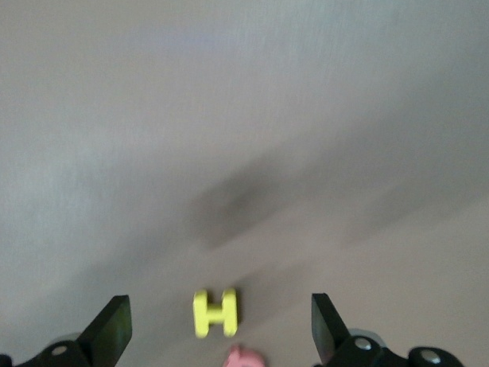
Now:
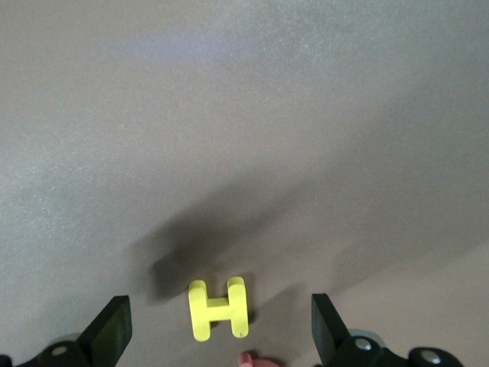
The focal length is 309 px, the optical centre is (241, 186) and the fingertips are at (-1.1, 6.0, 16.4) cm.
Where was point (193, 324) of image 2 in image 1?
[195, 321]
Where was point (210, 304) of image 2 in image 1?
[209, 307]
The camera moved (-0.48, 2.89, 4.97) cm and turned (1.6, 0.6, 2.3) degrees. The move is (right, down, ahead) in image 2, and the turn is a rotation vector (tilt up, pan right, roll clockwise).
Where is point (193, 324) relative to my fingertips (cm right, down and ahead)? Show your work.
In image 1: (195, 321)
Lens distortion: small
Without the rotation = (195, 321) rotated by (-1.6, -0.6, -2.3) degrees = (197, 333)
Parallax in y = 333 - 324 = 9 px, too small to triangulate
Depth ≈ 15.8 cm
Right of the camera = (x - centre x) * depth / focal length = (193 - 241) * 15.8 / 309 = -2.5 cm
Down from the camera = (y - centre y) * depth / focal length = (324 - 186) * 15.8 / 309 = 7.1 cm
From the fingertips = (right, down, depth) - fingertips = (-2.5, 7.1, 15.8) - (-1.1, 6.0, 16.4) = (-1.4, 1.1, -0.6) cm
Between the fingers? maybe
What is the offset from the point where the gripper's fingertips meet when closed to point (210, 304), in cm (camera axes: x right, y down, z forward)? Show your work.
In image 1: (209, 307)
Lens distortion: small
Without the rotation = (209, 307) rotated by (-1.6, -0.6, -2.3) degrees = (210, 318)
Parallax in y = 318 - 304 = 14 px
Pixels from centre = 318 - 186 = 132 px
Depth = (focal length * move down - pixels from centre * move ahead) / parallax = (309 * 2.89 - 132 * 4.97) / 14 = (893.01 - 656.04) / 14 = 236.97 / 14 = 16.9 cm
Right of the camera = (x - centre x) * depth / focal length = (210 - 241) * 16.9 / 309 = -1.7 cm
Down from the camera = (y - centre y) * depth / focal length = (304 - 186) * 16.9 / 309 = 6.5 cm
From the fingertips = (right, down, depth) - fingertips = (-1.7, 6.5, 16.9) - (-1.1, 6.0, 16.4) = (-0.6, 0.5, 0.5) cm
Between the fingers? yes
